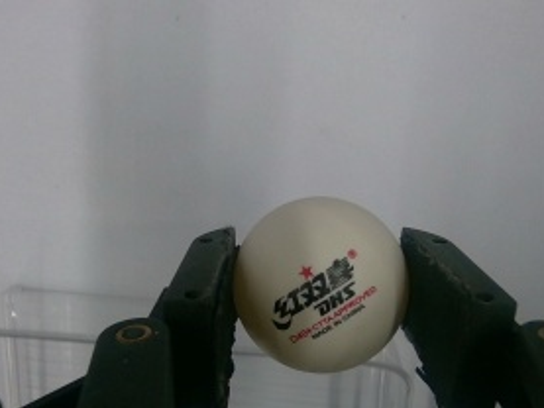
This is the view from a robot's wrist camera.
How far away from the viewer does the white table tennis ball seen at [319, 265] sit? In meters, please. Somewhere near 0.083 m.
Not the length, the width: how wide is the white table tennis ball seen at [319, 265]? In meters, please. 0.036 m wide.
